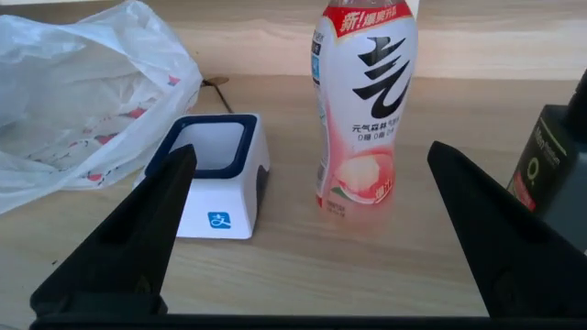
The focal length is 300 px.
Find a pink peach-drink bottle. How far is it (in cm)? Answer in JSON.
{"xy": [361, 109], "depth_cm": 18.3}
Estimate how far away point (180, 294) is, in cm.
22.6
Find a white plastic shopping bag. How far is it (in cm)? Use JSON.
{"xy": [83, 101], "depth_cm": 50.1}
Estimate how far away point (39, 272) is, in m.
0.254
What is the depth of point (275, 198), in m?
0.300
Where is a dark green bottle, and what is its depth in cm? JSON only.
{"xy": [550, 165], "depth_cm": 18.9}
